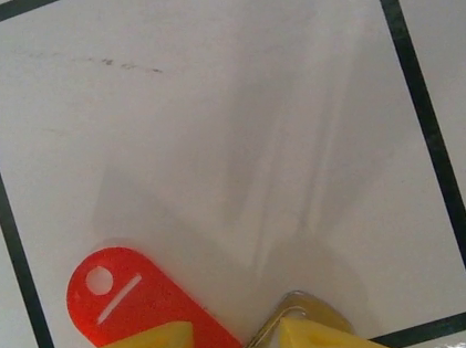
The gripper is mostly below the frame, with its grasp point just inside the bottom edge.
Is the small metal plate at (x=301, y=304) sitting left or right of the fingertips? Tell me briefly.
I'm going with right.

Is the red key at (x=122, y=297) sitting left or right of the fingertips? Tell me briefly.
I'm going with left.

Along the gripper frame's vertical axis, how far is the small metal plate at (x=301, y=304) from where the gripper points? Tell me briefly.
0.004 metres up in the wrist view.

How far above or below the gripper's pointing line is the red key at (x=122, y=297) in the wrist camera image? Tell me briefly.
Estimate: 0.005 metres up.

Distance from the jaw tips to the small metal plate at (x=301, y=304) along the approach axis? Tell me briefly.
0.007 metres along the approach axis.

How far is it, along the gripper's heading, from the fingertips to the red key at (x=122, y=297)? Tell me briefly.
0.008 metres forward.

